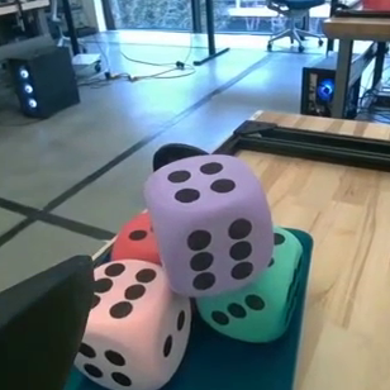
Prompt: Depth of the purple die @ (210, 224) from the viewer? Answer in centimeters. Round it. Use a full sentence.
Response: The z-distance from the camera to the purple die @ (210, 224) is 27 cm.

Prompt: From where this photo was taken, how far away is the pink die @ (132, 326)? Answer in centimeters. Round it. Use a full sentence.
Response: The camera is separated from the pink die @ (132, 326) by 29 cm.

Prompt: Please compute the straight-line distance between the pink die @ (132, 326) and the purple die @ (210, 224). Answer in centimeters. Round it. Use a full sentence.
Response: The distance from the pink die @ (132, 326) to the purple die @ (210, 224) is 9 cm.

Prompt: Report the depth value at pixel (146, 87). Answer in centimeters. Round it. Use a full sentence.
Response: From the lens, pixel (146, 87) is about 405 cm away.

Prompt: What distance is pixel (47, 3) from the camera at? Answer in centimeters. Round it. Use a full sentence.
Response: Pixel (47, 3) is at a depth of 357 cm.

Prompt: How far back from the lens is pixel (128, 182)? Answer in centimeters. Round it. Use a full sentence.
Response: Pixel (128, 182) has a depth from the camera of 244 cm.

